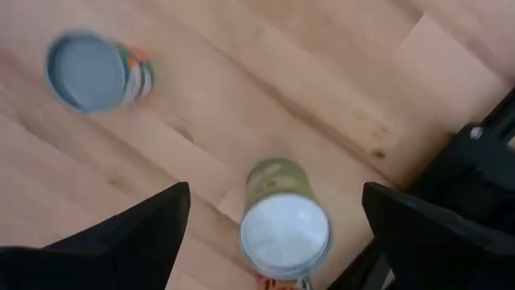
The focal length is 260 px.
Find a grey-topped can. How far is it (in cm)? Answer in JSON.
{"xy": [99, 75], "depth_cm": 20.5}
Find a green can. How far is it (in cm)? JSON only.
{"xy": [285, 229], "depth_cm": 18.4}
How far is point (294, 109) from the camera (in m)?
0.259
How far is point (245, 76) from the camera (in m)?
0.254
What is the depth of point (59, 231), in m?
0.295
